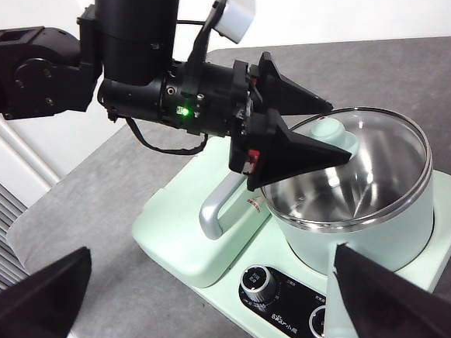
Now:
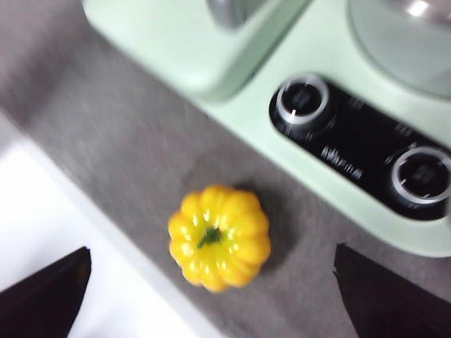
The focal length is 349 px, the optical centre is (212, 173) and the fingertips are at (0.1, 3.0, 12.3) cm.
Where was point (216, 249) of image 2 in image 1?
out of view
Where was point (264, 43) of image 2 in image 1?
[234, 248]
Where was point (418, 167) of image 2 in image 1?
[322, 317]
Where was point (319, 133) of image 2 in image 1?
[269, 304]
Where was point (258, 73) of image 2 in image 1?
[233, 267]
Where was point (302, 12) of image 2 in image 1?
[258, 232]
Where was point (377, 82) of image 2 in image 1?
[303, 270]
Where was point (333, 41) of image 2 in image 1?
[276, 247]
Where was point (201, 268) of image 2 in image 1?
out of view
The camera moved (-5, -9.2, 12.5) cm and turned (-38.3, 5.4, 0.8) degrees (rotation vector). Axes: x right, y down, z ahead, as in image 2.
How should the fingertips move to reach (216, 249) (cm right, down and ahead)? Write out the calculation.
Same point in image 1: out of view, so can't triangulate
Estimated depth ≈ 26.5 cm
Right of the camera = (x - centre x) · depth / focal length = (216 - 212) · 26.5 / 349 = 0.3 cm
Down from the camera = (y - centre y) · depth / focal length = (249 - 173) · 26.5 / 349 = 5.8 cm
From the fingertips = (right, down, depth) - fingertips = (0.3, 5.8, 26.5) - (0.1, 3.0, 12.3) = (0.2, 2.8, 14.2) cm
If I closed now, would that point be between the fingertips? no
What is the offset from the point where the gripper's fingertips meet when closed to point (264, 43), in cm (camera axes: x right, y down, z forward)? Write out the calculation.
Same point in image 1: (234, 248)
Lens distortion: small
With the camera's turn undone = (234, 248) rotated by (38.3, -5.4, -0.8) degrees = (200, 1)
Shift in x = 200 - 264 = -64 px
Pixels from centre = 200 - 212 = -12 px
Depth = (focal length · move right - pixels from centre · move ahead) / shift = (349 · (-5) - (-12) · 12.5) / (-64) = (-1745 - (-150)) / (-64) = -1595 / (-64) = 24.9 cm
Right of the camera = (x - centre x) · depth / focal length = (264 - 212) · 24.9 / 349 = 3.7 cm
Down from the camera = (y - centre y) · depth / focal length = (43 - 173) · 24.9 / 349 = -9.3 cm
From the fingertips = (right, down, depth) - fingertips = (3.7, -9.3, 24.9) - (0.1, 3.0, 12.3) = (3.6, -12.3, 12.6) cm
If I closed now, would that point be between the fingertips? no
